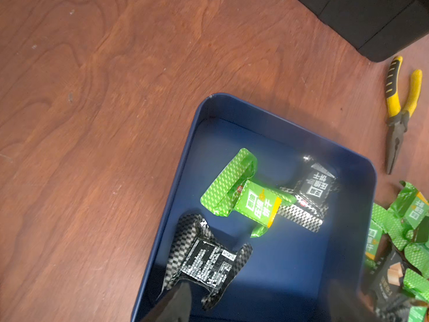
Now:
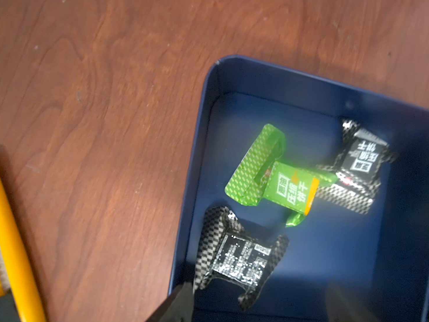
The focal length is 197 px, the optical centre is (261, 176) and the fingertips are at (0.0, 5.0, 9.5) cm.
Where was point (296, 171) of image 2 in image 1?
[263, 190]
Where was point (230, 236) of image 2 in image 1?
[201, 241]
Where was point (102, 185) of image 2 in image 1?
[80, 182]
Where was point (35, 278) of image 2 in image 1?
out of view
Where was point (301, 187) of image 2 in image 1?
[266, 203]
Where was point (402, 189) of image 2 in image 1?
[344, 214]
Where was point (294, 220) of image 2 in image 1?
[258, 231]
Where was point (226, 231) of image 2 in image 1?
[198, 236]
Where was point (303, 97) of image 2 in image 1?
[274, 132]
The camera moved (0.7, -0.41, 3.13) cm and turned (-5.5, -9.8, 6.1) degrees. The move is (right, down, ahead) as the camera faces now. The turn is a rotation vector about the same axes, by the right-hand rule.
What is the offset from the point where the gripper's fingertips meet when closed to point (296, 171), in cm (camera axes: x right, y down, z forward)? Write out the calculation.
In image 1: (263, 190)
Lens distortion: small
Corrected for the turn = (263, 190) rotated by (5.5, 9.8, -6.1) degrees = (298, 169)
Shift in x = 298 - 296 = 2 px, too small to triangulate
Estimated depth ≈ 16.5 cm
Right of the camera = (x - centre x) × depth / focal length = (296 - 261) × 16.5 / 197 = 2.9 cm
Down from the camera = (y - centre y) × depth / focal length = (171 - 176) × 16.5 / 197 = -0.4 cm
From the fingertips = (right, down, depth) - fingertips = (2.9, -0.4, 16.5) - (0.0, 5.0, 9.5) = (2.9, -5.4, 7.0) cm
Would closing now pinch that exact spot? no
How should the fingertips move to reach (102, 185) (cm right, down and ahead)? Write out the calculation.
In image 1: (80, 182)
Lens distortion: small
Corrected for the turn = (80, 182) rotated by (5.5, 9.8, -6.1) degrees = (135, 179)
Shift in x = 135 - 102 = 33 px
Pixels from centre = 135 - 261 = -126 px
Depth = (focal length × move right - pixels from centre × move ahead) / shift = (197 × 0.7 - (-126) × 3.13) / 33 = (137.9 - (-394.38)) / 33 = 532.28 / 33 = 16.1 cm
Right of the camera = (x - centre x) × depth / focal length = (102 - 261) × 16.1 / 197 = -13.0 cm
Down from the camera = (y - centre y) × depth / focal length = (185 - 176) × 16.1 / 197 = 0.7 cm
From the fingertips = (right, down, depth) - fingertips = (-13.0, 0.7, 16.1) - (0.0, 5.0, 9.5) = (-13.0, -4.3, 6.6) cm
Would closing now pinch that exact spot? no
